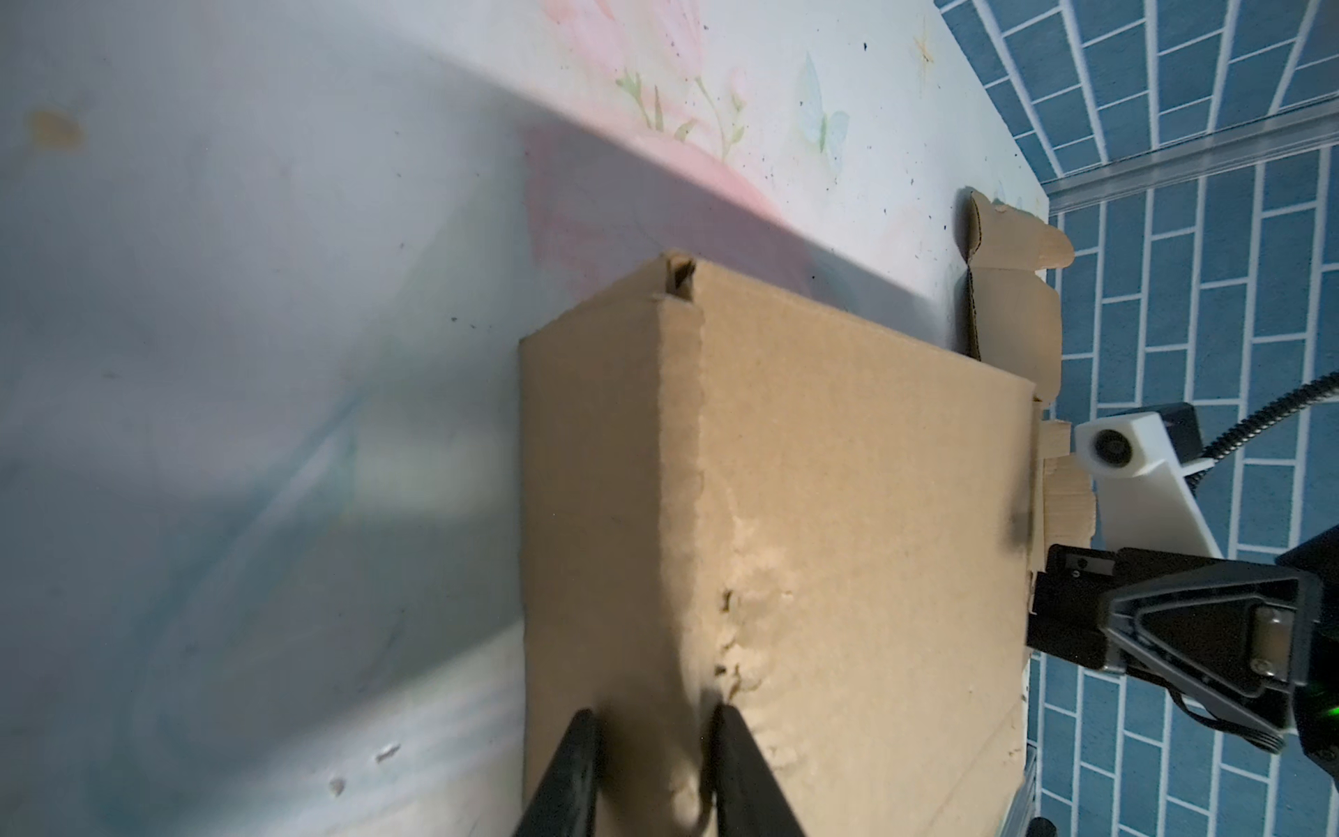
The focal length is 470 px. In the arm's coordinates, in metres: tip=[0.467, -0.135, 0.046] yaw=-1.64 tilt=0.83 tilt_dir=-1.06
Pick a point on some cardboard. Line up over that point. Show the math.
Cardboard: pixel (778, 466)
Spot straight below the gripper: (647, 729)
Gap right in the image ≈ 0.032 m
Gap up in the image ≈ 0.048 m
Image right, in the arm's axes = (cos(yaw), sin(yaw)) = (cos(-1.64), sin(-1.64)) = (-0.069, -0.998)
Image up, in the arm's axes = (-sin(yaw), cos(yaw)) = (0.998, -0.069)
Move = gap right · image right + gap up · image up = 0.032 · (-0.069, -0.998) + 0.048 · (0.998, -0.069) = (0.046, -0.035) m
Goal = tip + move = (0.467, -0.135) + (0.046, -0.035) = (0.513, -0.170) m
Length of the move = √(0.046² + (-0.035)²) = 0.058 m
Lined up before moving (within 0.02 m)? 0.058 ≥ 0.02, so no
